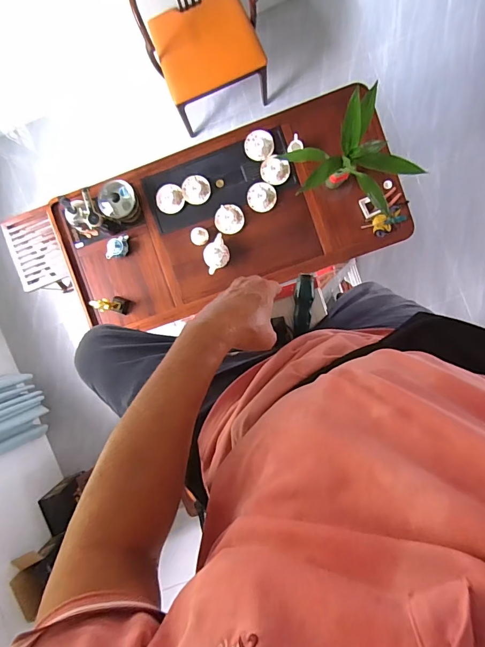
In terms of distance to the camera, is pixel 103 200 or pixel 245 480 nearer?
pixel 245 480

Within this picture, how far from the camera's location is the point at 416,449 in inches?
9.24

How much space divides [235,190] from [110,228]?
61.8 centimetres

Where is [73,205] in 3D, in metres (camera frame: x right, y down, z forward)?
(-0.758, -0.526, 1.731)

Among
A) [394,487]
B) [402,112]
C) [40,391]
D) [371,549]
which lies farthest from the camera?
[40,391]

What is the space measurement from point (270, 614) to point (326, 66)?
2744 millimetres

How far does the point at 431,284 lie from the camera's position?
93.60 inches

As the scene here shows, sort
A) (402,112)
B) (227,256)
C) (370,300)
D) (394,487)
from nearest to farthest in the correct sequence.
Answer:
(394,487) → (370,300) → (227,256) → (402,112)

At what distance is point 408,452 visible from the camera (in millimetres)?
236

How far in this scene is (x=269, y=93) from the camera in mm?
2364

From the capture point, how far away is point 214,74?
6.649 feet

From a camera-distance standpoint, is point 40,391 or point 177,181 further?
point 40,391

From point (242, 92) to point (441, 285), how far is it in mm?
1673

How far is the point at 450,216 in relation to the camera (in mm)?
2277

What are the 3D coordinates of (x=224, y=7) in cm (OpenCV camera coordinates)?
(-8.7, -153.1, 187.3)

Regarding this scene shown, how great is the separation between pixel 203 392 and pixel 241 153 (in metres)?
1.589

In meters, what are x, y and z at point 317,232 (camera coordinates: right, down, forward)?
(0.343, -0.414, 1.765)

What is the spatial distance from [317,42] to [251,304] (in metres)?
2.484

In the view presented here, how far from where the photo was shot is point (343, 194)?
5.631 ft

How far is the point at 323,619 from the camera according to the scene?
0.167 m

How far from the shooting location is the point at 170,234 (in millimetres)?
1820

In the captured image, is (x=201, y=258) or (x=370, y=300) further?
(x=201, y=258)

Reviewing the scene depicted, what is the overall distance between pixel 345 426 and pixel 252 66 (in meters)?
2.251
